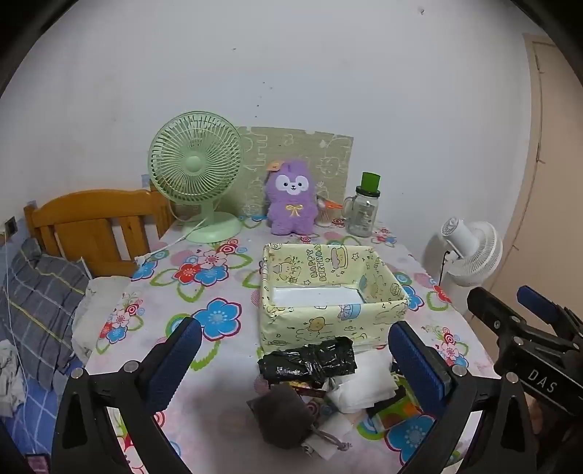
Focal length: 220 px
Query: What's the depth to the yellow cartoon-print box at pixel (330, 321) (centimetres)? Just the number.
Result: 26
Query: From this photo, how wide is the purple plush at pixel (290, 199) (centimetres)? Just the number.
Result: 14
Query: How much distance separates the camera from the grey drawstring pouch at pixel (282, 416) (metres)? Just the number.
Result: 0.19
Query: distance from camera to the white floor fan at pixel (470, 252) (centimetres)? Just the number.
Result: 66
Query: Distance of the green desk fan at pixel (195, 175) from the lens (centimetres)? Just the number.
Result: 42
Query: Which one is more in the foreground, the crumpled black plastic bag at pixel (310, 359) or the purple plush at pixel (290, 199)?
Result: crumpled black plastic bag
